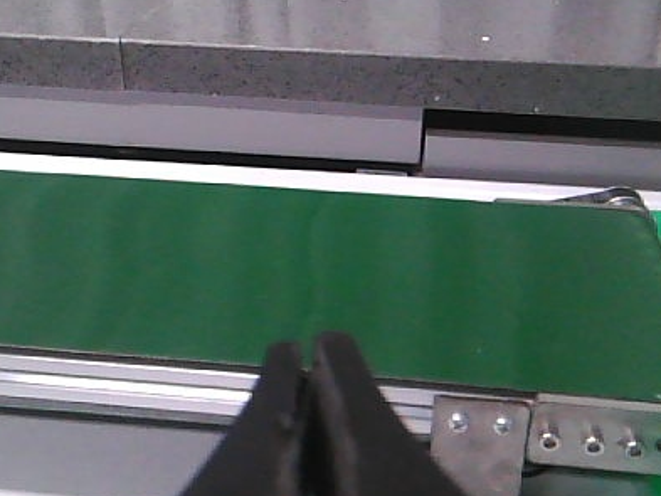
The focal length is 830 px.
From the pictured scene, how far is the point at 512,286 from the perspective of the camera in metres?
0.365

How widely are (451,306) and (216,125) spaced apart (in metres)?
0.322

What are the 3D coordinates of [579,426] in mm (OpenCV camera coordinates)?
(87, 62, 302)

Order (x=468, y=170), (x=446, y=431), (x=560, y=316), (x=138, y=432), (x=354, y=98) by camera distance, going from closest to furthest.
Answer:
1. (x=446, y=431)
2. (x=560, y=316)
3. (x=138, y=432)
4. (x=354, y=98)
5. (x=468, y=170)

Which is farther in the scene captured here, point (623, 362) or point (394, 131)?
point (394, 131)

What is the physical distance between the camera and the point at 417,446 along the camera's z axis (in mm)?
87

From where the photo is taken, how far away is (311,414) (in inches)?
3.66

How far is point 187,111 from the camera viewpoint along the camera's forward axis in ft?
2.006

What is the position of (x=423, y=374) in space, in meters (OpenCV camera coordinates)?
(0.034, 0.046, 0.312)

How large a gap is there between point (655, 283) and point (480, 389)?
115 mm

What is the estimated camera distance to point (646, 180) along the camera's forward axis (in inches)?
24.29

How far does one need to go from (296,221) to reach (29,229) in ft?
0.420

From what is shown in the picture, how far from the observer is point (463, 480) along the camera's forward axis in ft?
1.054

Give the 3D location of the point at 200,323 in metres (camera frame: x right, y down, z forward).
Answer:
(-0.052, 0.030, 0.333)

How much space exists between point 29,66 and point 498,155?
0.352 metres

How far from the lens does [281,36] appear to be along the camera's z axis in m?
0.601

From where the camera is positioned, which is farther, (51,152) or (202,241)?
(51,152)

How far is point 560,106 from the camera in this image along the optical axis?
57.6 cm

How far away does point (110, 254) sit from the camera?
0.375 metres

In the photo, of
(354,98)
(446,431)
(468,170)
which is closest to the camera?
(446,431)

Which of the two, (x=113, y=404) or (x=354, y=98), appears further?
(x=354, y=98)

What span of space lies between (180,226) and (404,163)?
0.267 m

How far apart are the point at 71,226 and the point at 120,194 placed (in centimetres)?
3.8
